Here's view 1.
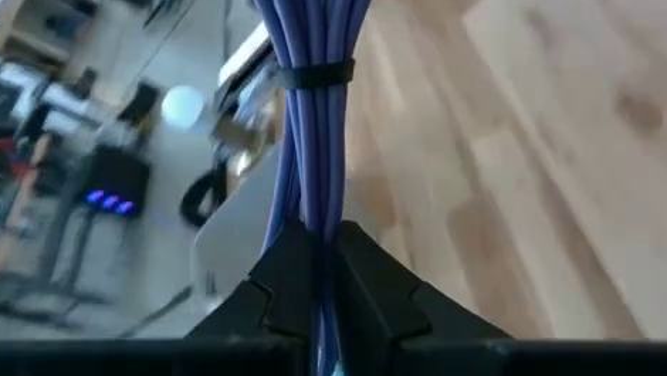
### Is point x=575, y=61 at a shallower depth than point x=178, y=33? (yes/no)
Yes.

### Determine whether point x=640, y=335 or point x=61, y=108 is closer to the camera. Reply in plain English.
Point x=640, y=335, I think.

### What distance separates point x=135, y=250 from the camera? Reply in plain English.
Roughly 3.399 meters.

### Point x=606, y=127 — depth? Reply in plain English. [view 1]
0.331 meters or so.

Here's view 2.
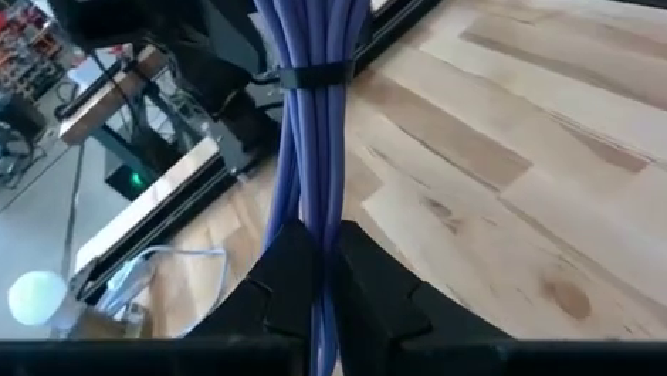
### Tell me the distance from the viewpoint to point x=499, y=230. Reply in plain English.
Depth: 0.387 meters.

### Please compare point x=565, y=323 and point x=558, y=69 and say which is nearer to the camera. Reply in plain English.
Point x=565, y=323 is nearer the lens.

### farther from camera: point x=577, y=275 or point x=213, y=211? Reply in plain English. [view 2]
Point x=213, y=211 is further.

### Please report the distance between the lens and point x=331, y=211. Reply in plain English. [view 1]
It's about 0.098 meters away.

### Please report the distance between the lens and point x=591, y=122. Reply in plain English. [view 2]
Looks like 0.401 meters.

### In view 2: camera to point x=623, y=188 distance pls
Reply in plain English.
It's 0.353 meters away.

